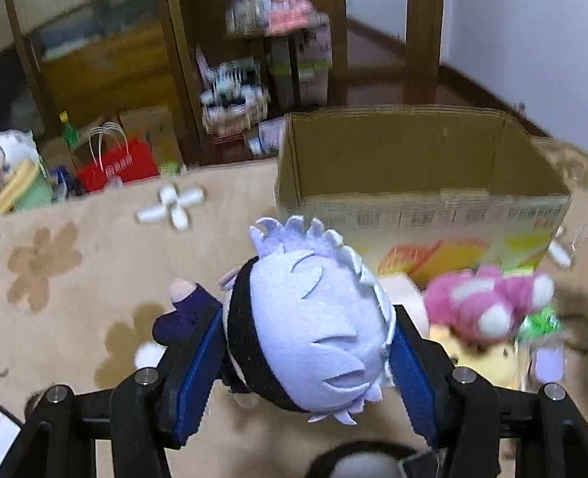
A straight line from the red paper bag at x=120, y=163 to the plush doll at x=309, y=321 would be 0.932 m long.
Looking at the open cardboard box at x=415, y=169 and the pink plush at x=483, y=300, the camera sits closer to the pink plush.
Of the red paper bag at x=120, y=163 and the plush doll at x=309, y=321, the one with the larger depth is the red paper bag.
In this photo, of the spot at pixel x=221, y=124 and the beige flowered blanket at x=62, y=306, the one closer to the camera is the beige flowered blanket at x=62, y=306.
